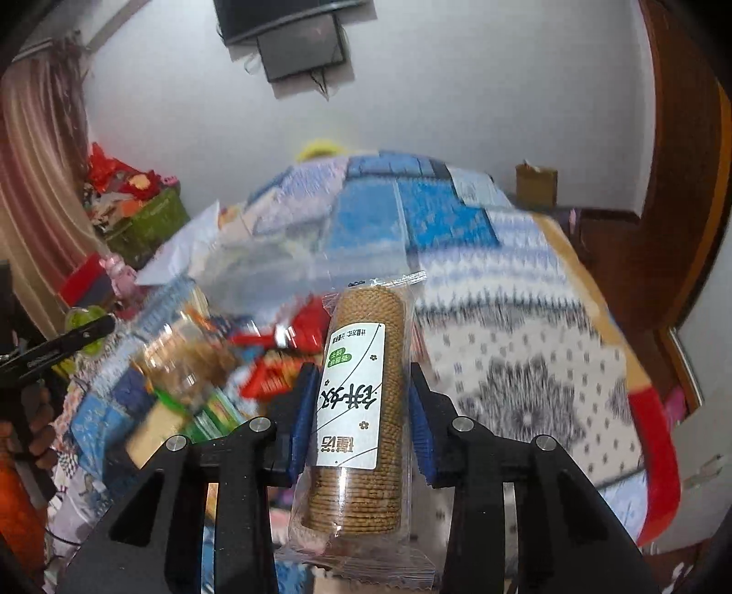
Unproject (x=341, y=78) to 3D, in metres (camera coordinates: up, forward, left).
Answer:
(1.080, 1.046, 0.075)

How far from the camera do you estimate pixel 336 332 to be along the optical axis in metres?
0.119

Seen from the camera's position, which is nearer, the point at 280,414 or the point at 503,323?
the point at 280,414

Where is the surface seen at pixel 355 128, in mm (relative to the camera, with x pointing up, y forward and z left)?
(880, 1230, 12)

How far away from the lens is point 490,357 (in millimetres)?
206

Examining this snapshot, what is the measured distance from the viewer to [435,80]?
1002 millimetres

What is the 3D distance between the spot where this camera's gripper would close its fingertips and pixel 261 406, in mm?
132

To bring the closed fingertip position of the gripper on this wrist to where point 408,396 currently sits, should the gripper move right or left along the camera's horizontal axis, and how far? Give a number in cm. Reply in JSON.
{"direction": "right", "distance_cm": 1.8}

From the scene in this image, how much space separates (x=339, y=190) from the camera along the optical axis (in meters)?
0.548

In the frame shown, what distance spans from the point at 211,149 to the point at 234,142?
6.45 inches

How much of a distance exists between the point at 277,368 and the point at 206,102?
1.670 m

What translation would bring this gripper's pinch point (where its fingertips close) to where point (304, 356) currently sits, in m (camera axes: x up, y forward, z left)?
(-0.005, 0.090, 0.043)

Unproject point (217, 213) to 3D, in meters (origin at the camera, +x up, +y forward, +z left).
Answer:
(0.341, 0.941, 0.530)

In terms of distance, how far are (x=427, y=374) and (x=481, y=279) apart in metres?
0.143

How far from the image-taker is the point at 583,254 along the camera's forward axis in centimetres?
103.6

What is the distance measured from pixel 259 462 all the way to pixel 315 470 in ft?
0.075

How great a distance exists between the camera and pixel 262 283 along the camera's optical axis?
30.9cm

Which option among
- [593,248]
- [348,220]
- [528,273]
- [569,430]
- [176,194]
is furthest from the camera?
[176,194]

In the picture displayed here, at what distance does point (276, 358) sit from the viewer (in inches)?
8.58

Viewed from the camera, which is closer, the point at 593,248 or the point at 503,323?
the point at 503,323

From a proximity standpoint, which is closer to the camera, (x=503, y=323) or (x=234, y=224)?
(x=503, y=323)

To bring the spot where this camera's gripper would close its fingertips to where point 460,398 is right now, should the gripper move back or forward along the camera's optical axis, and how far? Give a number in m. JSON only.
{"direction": "forward", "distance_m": 0.065}

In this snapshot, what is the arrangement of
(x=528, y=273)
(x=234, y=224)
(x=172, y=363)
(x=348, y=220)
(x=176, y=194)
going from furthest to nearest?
1. (x=176, y=194)
2. (x=234, y=224)
3. (x=348, y=220)
4. (x=528, y=273)
5. (x=172, y=363)

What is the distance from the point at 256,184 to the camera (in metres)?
1.485

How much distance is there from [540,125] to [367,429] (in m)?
1.675

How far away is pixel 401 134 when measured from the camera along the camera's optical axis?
1.232 m

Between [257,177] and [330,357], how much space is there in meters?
1.633
